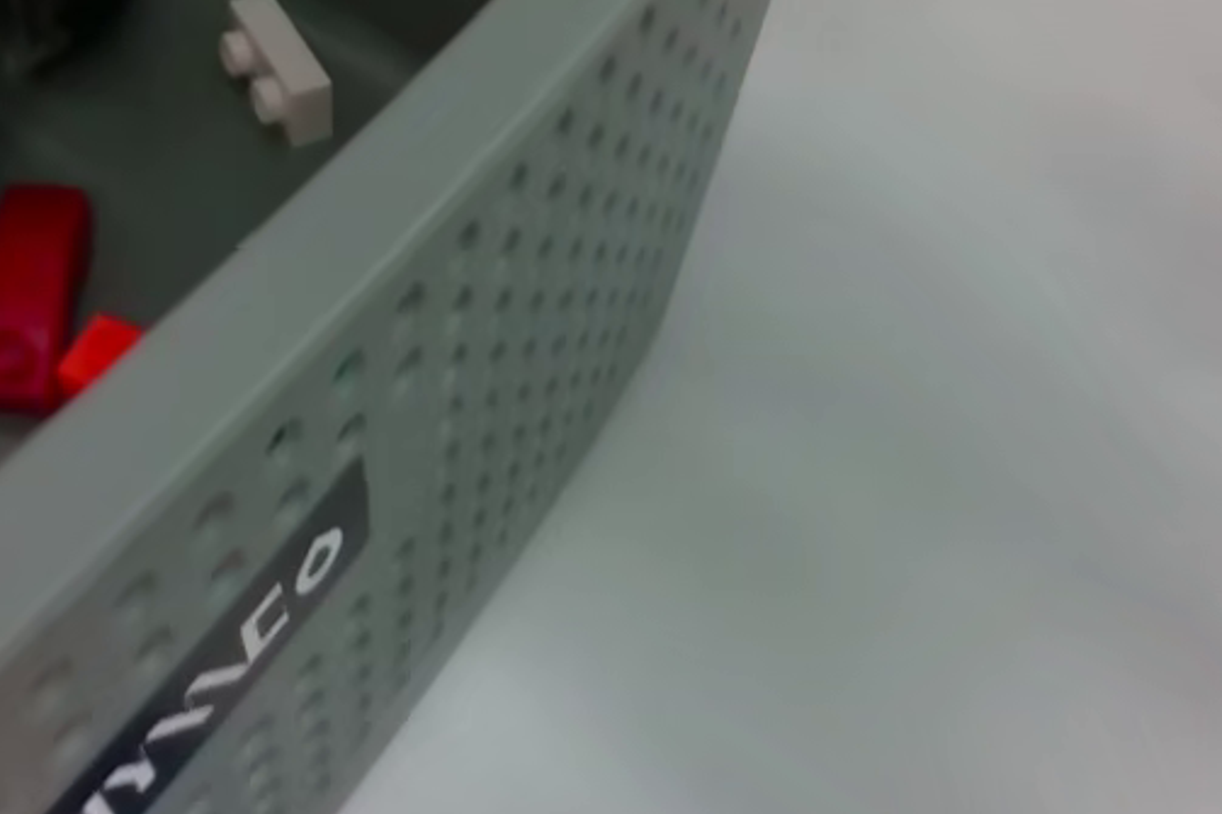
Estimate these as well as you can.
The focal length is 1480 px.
how big is the white brick at pixel (278,71) lengthwise
In cm, please. Round it. 4cm.
At what distance from the camera does the white brick at pixel (278,71) appear, in cm? Round it. 31cm.
